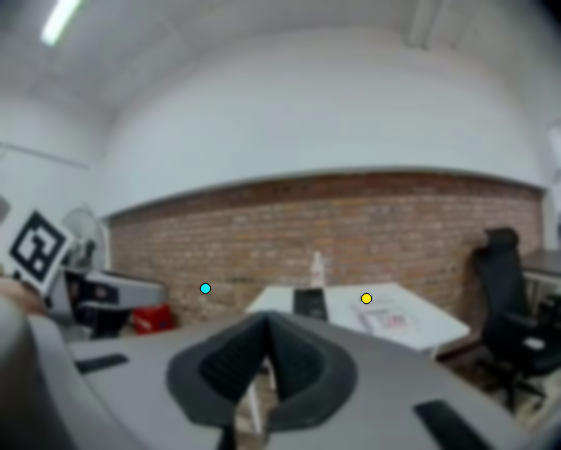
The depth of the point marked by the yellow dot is 23.6 inches.
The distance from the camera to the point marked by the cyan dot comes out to 42.4 inches.
